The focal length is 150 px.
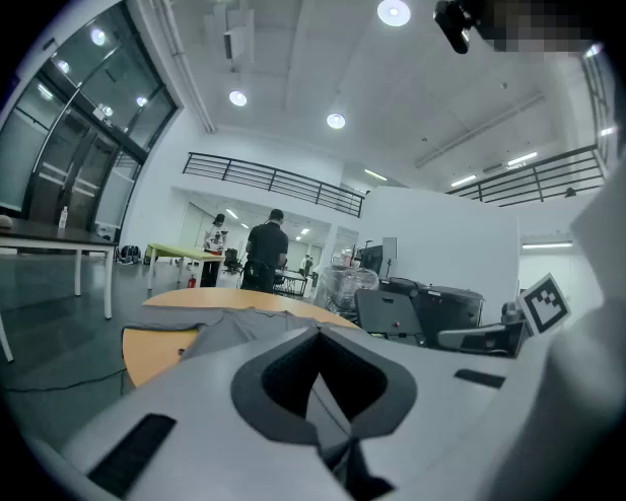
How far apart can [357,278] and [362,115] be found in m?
5.235

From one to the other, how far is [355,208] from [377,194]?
1.080 m

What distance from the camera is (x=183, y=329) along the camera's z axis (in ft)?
1.133

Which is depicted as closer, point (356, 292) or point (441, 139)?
point (356, 292)

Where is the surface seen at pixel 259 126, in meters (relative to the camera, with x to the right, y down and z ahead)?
(-1.819, -4.181, 4.181)

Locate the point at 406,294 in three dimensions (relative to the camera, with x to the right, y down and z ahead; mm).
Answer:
(1098, 521, 1602)

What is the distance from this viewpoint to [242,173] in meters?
4.247

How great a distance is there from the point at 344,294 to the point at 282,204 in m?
3.626

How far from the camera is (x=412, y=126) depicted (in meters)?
3.616

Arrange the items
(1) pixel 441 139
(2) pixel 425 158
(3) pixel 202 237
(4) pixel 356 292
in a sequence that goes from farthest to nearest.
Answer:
1. (3) pixel 202 237
2. (2) pixel 425 158
3. (1) pixel 441 139
4. (4) pixel 356 292

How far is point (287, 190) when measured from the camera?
451.0 cm

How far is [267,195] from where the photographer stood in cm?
429.4

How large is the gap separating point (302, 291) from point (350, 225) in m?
2.512

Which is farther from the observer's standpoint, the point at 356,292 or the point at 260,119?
the point at 260,119

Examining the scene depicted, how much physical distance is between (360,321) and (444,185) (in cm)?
830.4

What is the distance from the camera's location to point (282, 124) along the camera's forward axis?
164.15 inches

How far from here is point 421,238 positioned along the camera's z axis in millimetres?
2322

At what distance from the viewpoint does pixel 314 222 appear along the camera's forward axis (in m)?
4.933

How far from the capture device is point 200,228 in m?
6.077

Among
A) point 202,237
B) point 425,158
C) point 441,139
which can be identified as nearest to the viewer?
point 441,139

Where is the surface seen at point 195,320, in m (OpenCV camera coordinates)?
(-0.398, 0.238, 0.418)

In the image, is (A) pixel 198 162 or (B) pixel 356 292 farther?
(A) pixel 198 162

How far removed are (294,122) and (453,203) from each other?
4980mm
